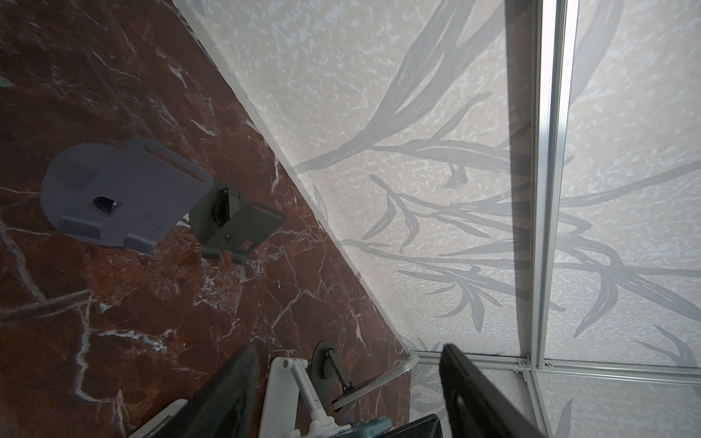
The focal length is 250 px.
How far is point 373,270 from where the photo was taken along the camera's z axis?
0.653 m

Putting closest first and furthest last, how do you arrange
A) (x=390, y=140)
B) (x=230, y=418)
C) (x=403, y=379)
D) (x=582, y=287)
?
(x=230, y=418), (x=390, y=140), (x=582, y=287), (x=403, y=379)

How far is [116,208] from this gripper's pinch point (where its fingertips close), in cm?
19.3

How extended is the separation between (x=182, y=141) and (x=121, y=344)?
0.194 metres

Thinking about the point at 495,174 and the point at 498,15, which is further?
the point at 495,174

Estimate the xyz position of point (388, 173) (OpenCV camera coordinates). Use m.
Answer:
(0.072, -0.075, 0.447)

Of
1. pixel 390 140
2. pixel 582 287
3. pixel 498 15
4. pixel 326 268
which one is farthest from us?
pixel 582 287

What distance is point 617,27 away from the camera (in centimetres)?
26.3

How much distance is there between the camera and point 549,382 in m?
0.736

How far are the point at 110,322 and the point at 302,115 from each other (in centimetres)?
33.5

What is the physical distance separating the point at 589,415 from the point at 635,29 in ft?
2.845

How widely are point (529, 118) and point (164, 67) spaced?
0.460 metres

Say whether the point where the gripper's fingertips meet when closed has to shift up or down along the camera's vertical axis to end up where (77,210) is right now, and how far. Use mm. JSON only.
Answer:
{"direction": "up", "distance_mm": 55}

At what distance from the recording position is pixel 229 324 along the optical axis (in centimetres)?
29.4

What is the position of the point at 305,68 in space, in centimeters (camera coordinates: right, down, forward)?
(-6.3, -20.2, 35.5)

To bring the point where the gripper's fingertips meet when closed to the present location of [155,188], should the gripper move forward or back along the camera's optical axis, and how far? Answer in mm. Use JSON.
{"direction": "forward", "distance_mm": 82}

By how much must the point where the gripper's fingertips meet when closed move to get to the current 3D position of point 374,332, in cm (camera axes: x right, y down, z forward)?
(6.8, 23.3, 55.3)

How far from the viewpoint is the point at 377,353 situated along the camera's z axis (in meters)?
0.645

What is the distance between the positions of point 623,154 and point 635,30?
0.507 ft

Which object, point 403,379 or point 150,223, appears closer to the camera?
point 150,223

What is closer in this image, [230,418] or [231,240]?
[230,418]

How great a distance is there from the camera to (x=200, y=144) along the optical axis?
0.296m

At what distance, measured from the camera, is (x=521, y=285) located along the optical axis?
0.569m

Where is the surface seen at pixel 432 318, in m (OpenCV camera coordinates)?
(0.258, 0.291, 0.757)

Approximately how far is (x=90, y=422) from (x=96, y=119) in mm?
227

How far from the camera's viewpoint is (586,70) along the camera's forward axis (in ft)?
0.960

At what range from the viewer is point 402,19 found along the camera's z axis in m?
0.297
